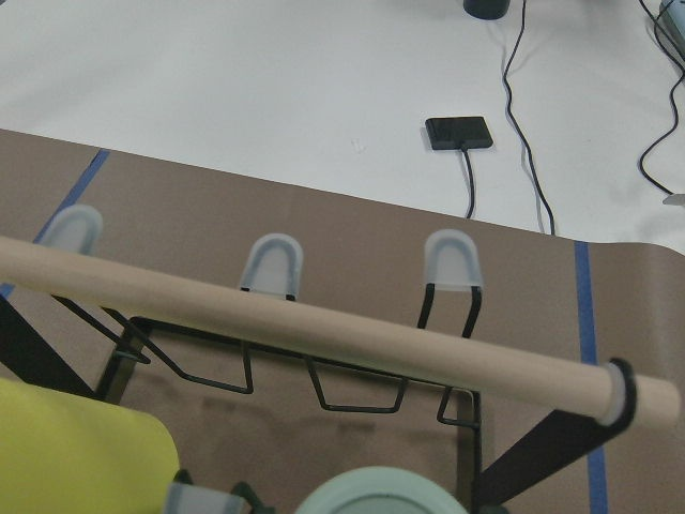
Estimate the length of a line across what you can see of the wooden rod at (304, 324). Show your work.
True size ≈ 1.3 cm
Endpoints: (298, 352), (308, 307)
Apparent size = sqrt((308 - 298)^2 + (352 - 307)^2) = 46 px
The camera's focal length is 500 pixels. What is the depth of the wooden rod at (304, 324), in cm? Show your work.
Depth = focal length * true size / apparent size = 500 * 1.3 / 46 = 14.1 cm
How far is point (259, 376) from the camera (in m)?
0.318
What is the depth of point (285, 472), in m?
0.284
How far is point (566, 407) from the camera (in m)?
0.136
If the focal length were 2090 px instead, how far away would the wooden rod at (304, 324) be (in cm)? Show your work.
Depth = focal length * true size / apparent size = 2090 * 1.3 / 46 = 59.1 cm
